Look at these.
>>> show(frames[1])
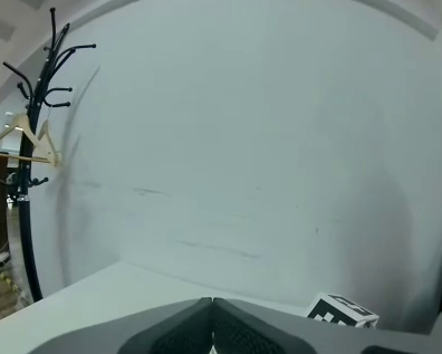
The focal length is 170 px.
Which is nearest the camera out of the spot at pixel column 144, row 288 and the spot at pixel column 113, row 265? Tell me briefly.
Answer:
The spot at pixel column 144, row 288.
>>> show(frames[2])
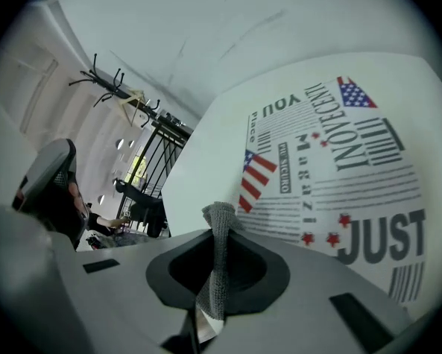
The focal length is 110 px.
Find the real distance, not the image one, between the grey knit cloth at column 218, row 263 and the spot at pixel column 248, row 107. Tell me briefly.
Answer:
Estimated: 0.32 metres.
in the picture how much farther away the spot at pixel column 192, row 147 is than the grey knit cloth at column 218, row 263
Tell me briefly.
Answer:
It's 0.35 metres deeper.
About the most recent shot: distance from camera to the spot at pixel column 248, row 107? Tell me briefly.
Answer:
Approximately 0.26 metres.
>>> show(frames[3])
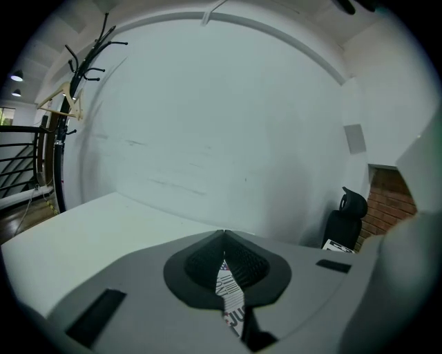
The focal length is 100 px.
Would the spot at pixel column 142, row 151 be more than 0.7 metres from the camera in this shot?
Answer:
No
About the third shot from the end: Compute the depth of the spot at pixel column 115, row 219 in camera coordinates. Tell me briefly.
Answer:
That's 0.57 metres.
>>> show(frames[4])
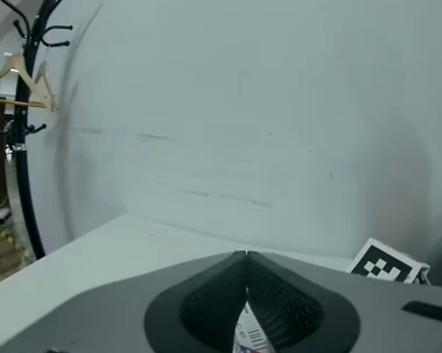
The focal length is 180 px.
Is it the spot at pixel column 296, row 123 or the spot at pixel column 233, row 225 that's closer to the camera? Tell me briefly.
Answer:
The spot at pixel column 296, row 123 is closest.
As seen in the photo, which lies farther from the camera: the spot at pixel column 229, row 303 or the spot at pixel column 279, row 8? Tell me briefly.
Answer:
It would be the spot at pixel column 279, row 8.
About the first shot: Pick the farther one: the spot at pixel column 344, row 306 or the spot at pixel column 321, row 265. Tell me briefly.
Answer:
The spot at pixel column 321, row 265, I'd say.
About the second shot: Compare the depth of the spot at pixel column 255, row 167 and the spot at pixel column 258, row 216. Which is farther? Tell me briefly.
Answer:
Farther: the spot at pixel column 255, row 167
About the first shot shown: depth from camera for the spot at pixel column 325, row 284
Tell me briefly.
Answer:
Estimated at 0.42 metres.
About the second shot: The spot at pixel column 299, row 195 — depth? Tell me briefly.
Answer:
It's about 0.09 metres away.
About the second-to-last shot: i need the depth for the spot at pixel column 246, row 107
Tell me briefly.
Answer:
I'd estimate 0.42 metres.
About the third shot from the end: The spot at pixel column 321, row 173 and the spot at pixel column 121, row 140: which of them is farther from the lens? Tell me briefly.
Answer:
The spot at pixel column 121, row 140 is further.
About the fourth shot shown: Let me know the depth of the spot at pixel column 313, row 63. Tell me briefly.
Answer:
About 0.40 metres.
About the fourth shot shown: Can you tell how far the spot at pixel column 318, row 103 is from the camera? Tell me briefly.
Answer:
That's 0.42 metres.
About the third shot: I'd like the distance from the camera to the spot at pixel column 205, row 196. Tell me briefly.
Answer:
Roughly 0.47 metres.
